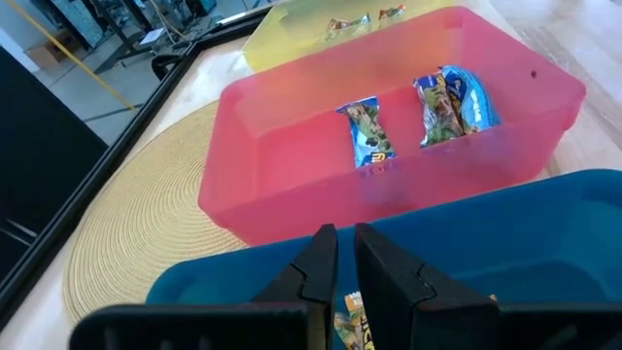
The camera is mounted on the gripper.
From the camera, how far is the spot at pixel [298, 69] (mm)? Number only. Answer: 336
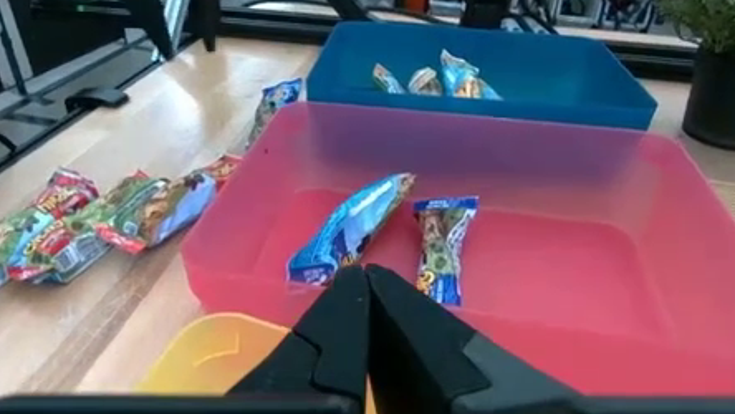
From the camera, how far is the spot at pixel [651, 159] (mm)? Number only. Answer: 354
